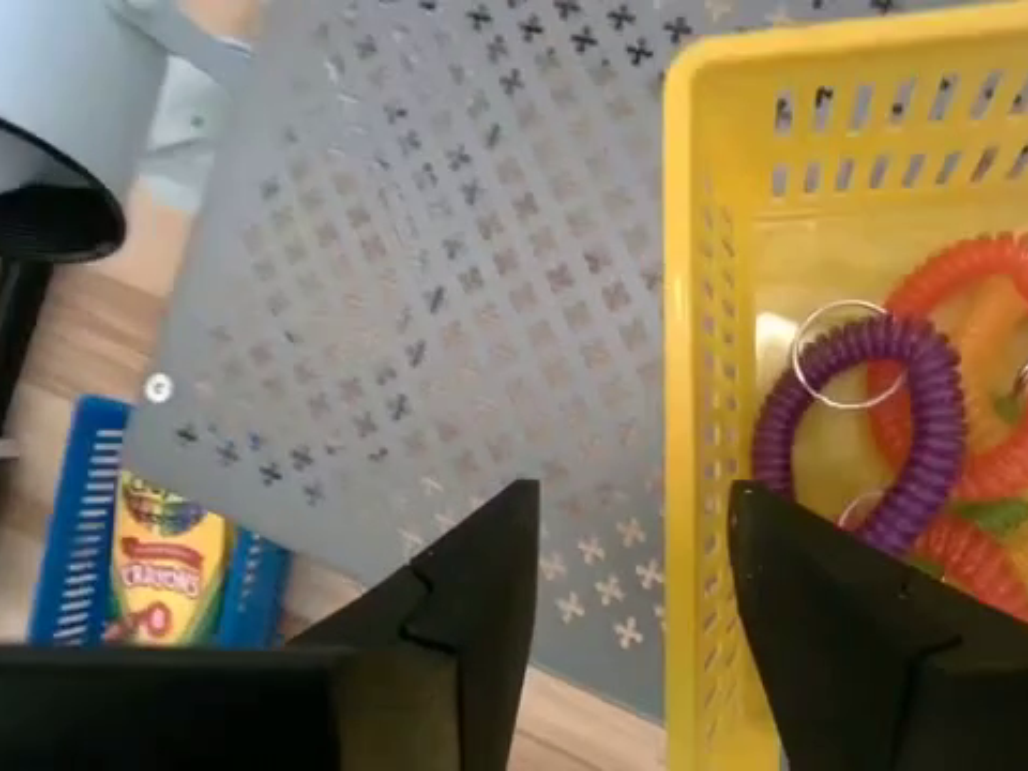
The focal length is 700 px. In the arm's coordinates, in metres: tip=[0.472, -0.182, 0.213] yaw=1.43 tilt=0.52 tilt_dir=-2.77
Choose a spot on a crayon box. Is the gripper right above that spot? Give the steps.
Crayon box: at (163, 562)
Going straight down, the gripper lands at: (650, 502)
Gap right in the picture ≈ -0.276 m
Gap up in the picture ≈ -0.046 m
Picture right, in the arm's axes = (cos(yaw), sin(yaw)) = (cos(1.43), sin(1.43)) = (0.140, 0.990)
Picture up, in the arm's axes = (-sin(yaw), cos(yaw)) = (-0.990, 0.140)
Move = gap right × picture right + gap up × picture up = -0.276 × (0.140, 0.990) + (-0.046) × (-0.990, 0.140) = (0.007, -0.280) m
New position = tip + move = (0.472, -0.182) + (0.007, -0.280) = (0.479, -0.462) m
Length of the move = √(0.007² + (-0.280)²) = 0.280 m
Lined up (within 0.02 m)? 0.280 ≥ 0.02, so no
